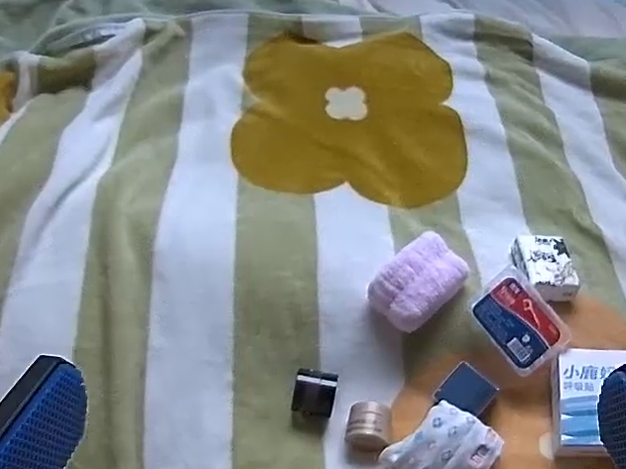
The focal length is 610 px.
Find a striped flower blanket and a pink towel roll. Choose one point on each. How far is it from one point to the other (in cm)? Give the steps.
Striped flower blanket: at (158, 181), depth: about 59.3 cm
Pink towel roll: at (423, 276), depth: about 50.4 cm
Offset across the image: about 26.4 cm
Depth offset = 59.3 - 50.4 = 8.9 cm
Straight-line distance = sqrt(offset across the image^2 + depth offset^2) = sqrt(26.4^2 + 8.9^2) = 27.9 cm
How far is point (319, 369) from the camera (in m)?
0.49
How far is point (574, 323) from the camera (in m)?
0.52
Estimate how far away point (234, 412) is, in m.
0.46
